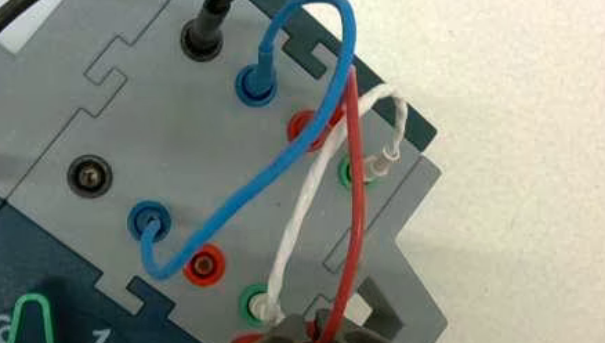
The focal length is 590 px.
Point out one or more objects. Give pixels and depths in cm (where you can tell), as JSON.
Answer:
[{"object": "blue lead", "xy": [334, 90]}, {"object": "black lead", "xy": [11, 2]}, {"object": "white cord", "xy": [303, 209]}, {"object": "red wire", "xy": [355, 173]}, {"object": "blue plug", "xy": [148, 223], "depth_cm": 18.5}, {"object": "empty red socket", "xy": [207, 264], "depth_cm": 19.0}]

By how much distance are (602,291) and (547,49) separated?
0.140 metres

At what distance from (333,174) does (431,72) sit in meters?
0.130

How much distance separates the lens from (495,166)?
319 mm

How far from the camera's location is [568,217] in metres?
0.331

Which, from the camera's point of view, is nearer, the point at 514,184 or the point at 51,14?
the point at 51,14

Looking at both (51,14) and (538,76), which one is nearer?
(51,14)

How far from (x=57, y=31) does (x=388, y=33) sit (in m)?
0.173

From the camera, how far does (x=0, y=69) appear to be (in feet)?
0.582

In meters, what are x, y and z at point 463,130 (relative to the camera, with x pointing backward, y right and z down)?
(-0.315, 0.084, -0.021)

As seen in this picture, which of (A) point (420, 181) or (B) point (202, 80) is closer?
(B) point (202, 80)

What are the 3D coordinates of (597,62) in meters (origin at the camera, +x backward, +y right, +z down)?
(-0.338, 0.163, -0.059)

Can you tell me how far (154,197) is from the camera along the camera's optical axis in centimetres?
18.8

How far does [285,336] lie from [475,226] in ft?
0.732

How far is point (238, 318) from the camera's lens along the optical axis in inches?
7.64

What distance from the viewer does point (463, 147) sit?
315 millimetres

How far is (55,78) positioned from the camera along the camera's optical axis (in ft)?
0.596

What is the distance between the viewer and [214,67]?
195 millimetres
